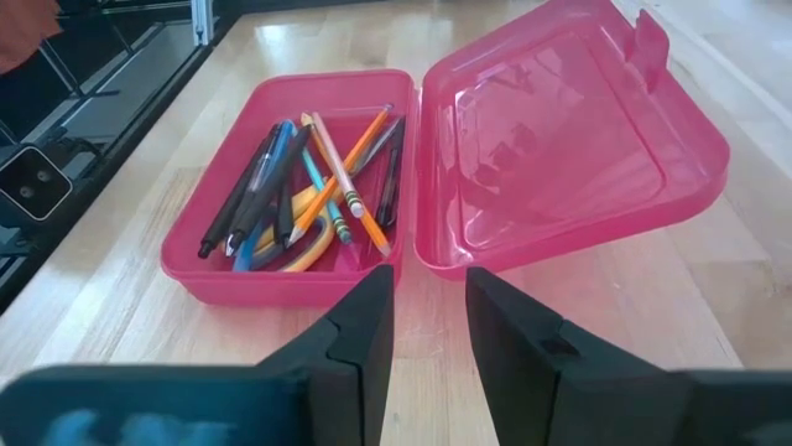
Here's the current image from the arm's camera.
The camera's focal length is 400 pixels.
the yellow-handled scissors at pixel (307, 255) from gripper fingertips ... 14.8 cm.
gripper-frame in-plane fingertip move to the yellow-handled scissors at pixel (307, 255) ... Left: 6.4 cm, then down: 4.8 cm.
